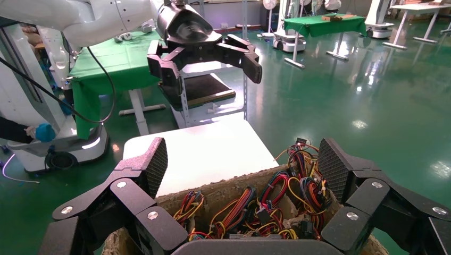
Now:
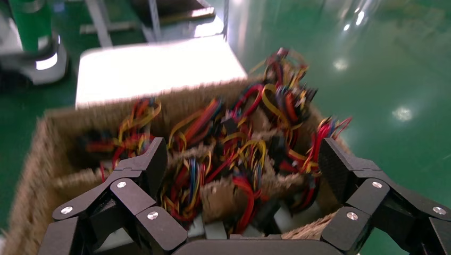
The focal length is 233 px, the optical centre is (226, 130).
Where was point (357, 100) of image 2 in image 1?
[384, 161]
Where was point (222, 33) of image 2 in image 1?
[243, 109]
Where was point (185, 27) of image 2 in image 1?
[209, 106]
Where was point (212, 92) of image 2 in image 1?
[244, 181]
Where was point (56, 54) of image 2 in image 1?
[99, 136]
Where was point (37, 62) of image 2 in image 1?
[83, 145]
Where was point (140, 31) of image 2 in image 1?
[169, 110]
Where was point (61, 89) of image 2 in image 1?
[99, 165]
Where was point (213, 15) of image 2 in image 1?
[233, 94]
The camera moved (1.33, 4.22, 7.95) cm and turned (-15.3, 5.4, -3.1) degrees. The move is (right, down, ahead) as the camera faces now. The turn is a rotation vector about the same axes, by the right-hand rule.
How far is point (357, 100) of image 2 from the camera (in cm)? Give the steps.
Match in image 1: (384, 161)
Lens distortion: small
Corrected for the turn = (384, 161) rotated by (15.3, -5.4, 3.1) degrees = (353, 106)
Parallax in y = 106 - 100 = 6 px, too small to triangulate
Depth ≈ 178.9 cm
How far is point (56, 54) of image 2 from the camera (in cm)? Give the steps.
Match in image 1: (99, 136)
Lens distortion: small
Corrected for the turn = (99, 136) rotated by (15.3, -5.4, 3.1) degrees = (65, 63)
Parallax in x = 65 - 56 = 9 px, too small to triangulate
Depth ≈ 156.6 cm
